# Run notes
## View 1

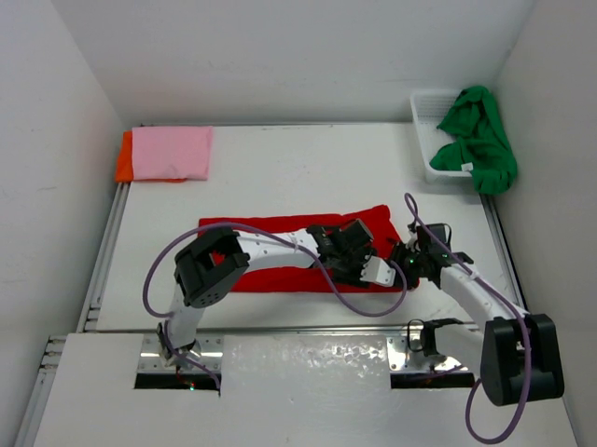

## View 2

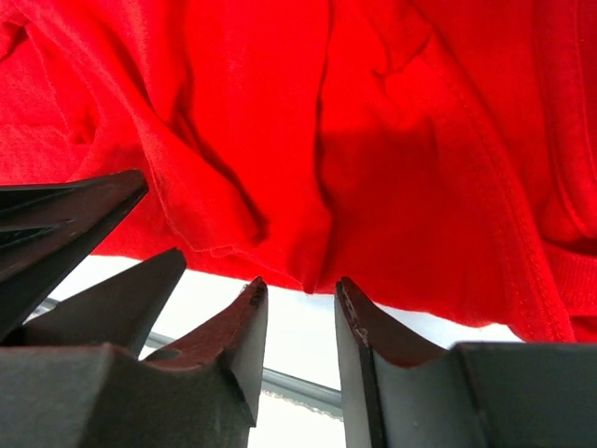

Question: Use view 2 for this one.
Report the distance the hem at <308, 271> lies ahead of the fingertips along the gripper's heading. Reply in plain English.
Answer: The hem at <308, 271>: 1.1 centimeters.

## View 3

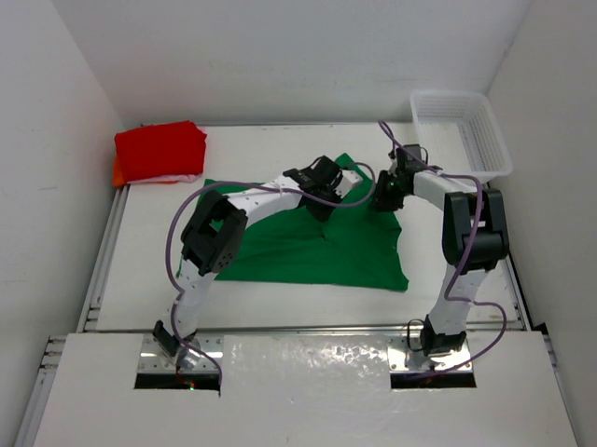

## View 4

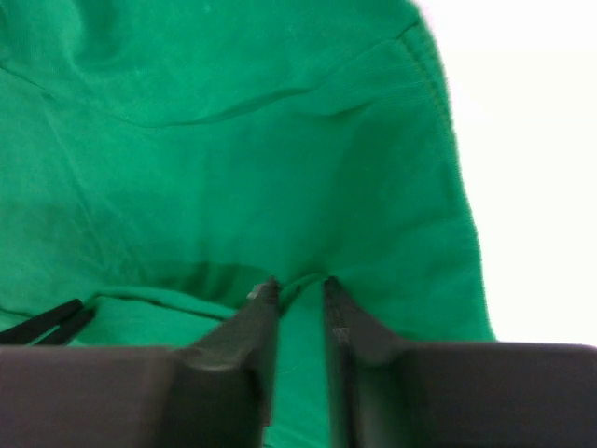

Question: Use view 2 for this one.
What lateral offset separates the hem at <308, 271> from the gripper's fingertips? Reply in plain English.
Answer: My estimate is 0.4 centimeters right.

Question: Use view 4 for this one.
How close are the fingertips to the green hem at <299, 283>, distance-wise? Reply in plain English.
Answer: It's 2.5 centimeters.

